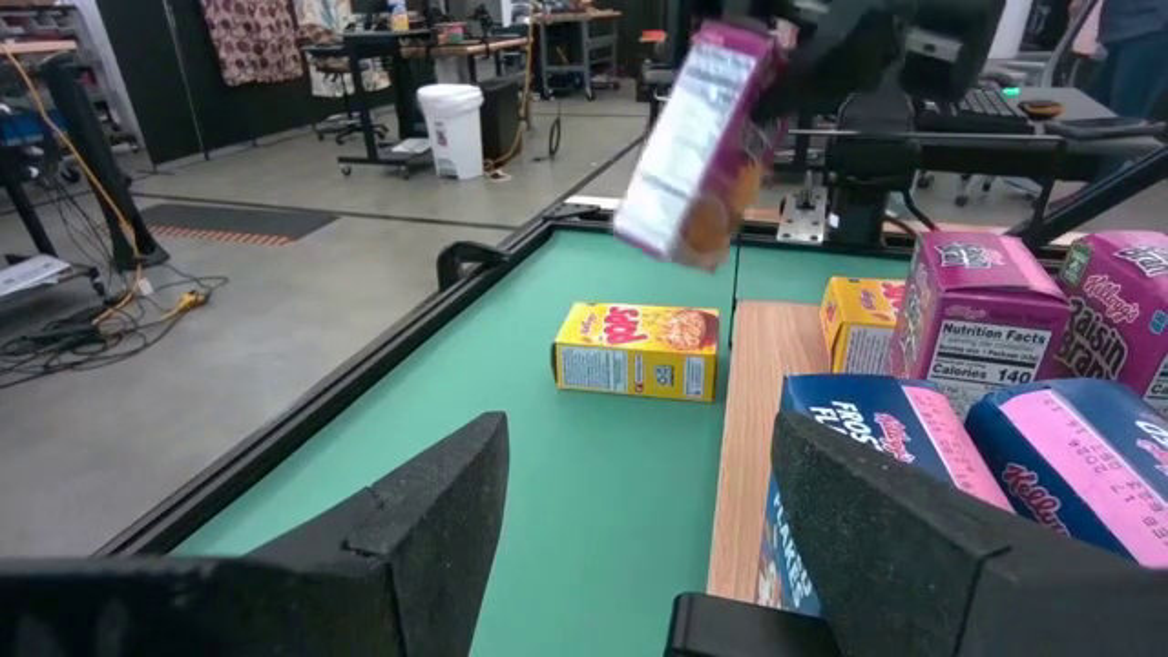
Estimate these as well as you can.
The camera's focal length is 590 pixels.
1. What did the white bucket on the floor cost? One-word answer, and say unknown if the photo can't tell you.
Unknown
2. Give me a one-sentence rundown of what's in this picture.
A wrist camera looks past dark gripper fingers at small cereal boxes on a green work surface, with another purple box held up by a robot arm and a workshop behind.
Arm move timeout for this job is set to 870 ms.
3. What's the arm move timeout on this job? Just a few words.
870 ms
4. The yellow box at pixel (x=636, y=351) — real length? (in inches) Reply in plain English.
close to 5 in
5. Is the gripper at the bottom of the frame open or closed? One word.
Open
